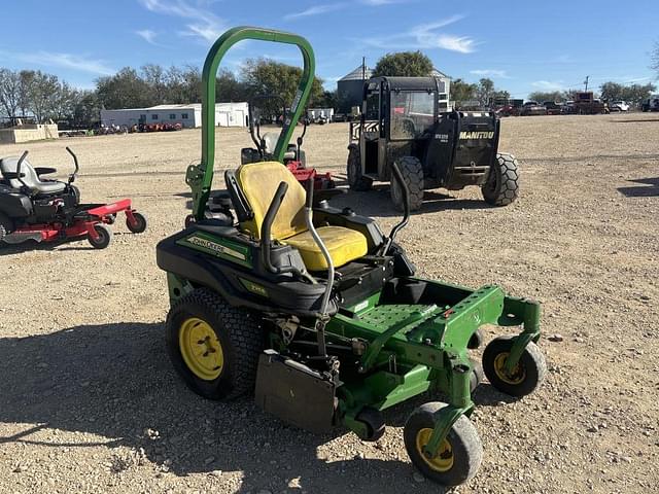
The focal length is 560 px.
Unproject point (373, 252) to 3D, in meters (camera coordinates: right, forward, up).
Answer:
(0.31, 4.02, -0.04)

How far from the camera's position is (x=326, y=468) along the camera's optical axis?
303cm

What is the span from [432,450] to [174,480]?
138 centimetres

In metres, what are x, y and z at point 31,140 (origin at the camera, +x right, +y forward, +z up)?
(-24.28, 45.62, 8.68)

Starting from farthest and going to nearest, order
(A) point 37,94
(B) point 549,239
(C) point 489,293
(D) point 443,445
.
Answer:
(A) point 37,94 → (B) point 549,239 → (C) point 489,293 → (D) point 443,445

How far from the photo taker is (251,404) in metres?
3.66

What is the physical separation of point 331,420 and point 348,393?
18 cm

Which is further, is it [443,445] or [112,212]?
[112,212]

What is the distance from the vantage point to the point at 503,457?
10.1 ft

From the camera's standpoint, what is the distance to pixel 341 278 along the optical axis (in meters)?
3.52

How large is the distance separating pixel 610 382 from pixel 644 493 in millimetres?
1140

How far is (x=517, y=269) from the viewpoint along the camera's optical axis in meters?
6.23

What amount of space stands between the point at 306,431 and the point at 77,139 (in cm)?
4536

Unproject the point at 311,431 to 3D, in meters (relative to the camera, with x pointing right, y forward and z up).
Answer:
(-0.10, 3.05, -1.01)

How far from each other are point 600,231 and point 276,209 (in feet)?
20.8

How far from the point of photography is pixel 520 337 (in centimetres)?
356

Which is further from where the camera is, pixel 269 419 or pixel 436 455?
pixel 269 419

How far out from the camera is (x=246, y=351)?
11.2ft

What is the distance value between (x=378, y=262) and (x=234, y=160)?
54.0ft

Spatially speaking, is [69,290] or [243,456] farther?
[69,290]

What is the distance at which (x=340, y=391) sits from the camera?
10.0ft

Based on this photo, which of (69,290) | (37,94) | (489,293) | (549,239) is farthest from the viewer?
(37,94)

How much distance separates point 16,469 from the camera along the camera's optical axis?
309 centimetres
